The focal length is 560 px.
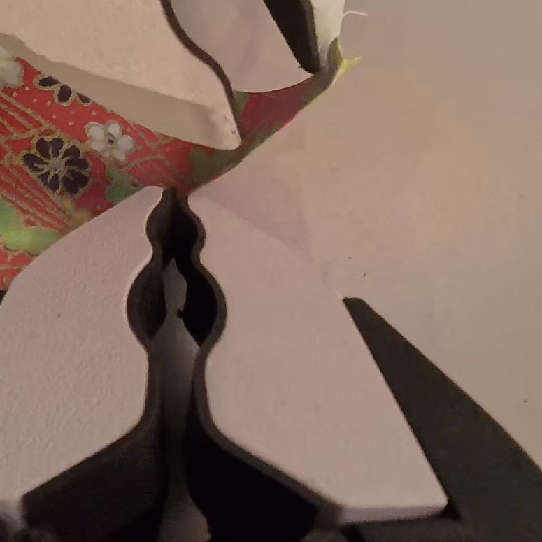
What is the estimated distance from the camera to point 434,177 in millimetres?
179

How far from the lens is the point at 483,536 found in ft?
0.220

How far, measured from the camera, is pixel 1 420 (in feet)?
0.223

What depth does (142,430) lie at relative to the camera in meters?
0.070

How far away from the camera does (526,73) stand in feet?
0.654
